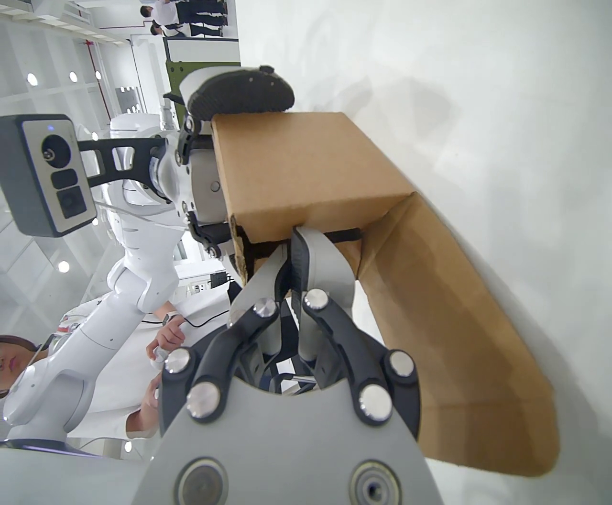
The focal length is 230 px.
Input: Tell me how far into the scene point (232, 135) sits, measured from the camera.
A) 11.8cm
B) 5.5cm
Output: A) 11.8cm
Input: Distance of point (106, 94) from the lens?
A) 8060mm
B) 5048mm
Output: B) 5048mm
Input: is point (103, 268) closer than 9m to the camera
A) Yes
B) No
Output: A) Yes
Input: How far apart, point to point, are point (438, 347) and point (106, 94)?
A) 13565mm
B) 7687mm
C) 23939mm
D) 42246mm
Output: B) 7687mm
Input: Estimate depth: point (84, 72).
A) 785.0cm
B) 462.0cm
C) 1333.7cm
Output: B) 462.0cm
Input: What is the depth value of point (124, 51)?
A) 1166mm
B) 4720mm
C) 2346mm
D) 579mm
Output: B) 4720mm
